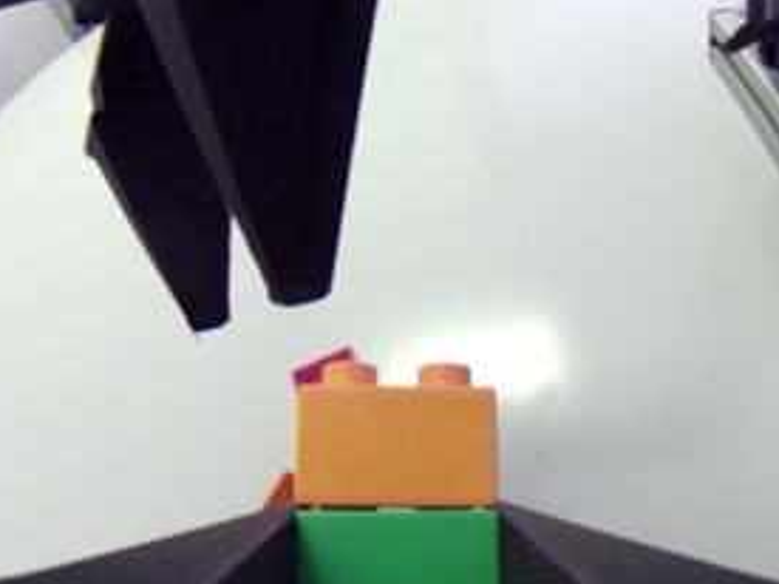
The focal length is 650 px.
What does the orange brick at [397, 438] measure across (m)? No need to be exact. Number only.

0.02

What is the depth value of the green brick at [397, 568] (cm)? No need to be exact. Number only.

10

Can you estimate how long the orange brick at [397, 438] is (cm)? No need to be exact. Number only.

3

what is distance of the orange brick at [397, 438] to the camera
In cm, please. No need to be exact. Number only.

10

